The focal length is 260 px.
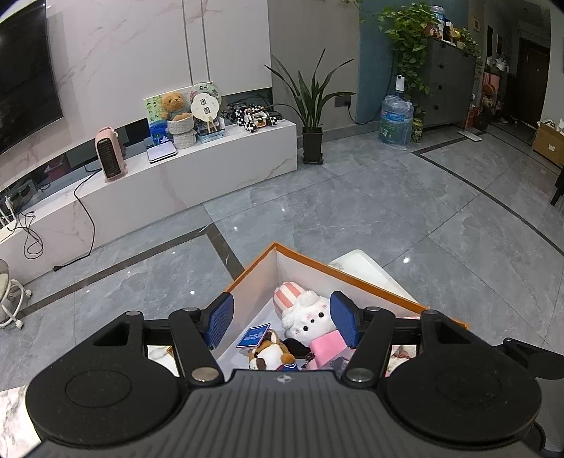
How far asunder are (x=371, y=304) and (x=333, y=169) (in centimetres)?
139.3

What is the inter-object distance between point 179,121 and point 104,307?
0.936 meters

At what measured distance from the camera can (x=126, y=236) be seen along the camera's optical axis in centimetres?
121.3

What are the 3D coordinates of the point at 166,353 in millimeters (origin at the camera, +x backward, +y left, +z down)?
(-363, 189, 188)

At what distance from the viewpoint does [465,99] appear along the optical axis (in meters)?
2.141

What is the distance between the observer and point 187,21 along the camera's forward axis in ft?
3.159

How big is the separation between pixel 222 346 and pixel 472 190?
1799mm

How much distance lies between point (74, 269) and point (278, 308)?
4.189 feet

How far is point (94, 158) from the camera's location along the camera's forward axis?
1197 millimetres

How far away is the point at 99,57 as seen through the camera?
82.8cm

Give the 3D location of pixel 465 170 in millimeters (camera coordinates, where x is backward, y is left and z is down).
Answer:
(-1655, -1411, -516)

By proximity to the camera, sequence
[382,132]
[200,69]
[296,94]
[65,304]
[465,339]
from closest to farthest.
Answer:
[465,339], [65,304], [200,69], [296,94], [382,132]

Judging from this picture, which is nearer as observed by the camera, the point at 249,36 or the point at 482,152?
the point at 249,36

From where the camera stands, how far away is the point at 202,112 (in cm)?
123.5

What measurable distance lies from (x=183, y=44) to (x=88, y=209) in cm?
97.8

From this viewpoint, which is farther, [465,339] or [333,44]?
[333,44]

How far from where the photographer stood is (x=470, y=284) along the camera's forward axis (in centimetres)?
89.6

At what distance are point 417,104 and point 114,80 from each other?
7.346ft

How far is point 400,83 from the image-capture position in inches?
64.56

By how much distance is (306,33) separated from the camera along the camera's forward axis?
133.6 centimetres

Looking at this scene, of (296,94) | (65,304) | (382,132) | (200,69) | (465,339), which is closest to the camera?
(465,339)

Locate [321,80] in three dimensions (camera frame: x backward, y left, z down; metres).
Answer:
(-1.610, -0.261, -1.102)

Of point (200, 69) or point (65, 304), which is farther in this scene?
point (200, 69)
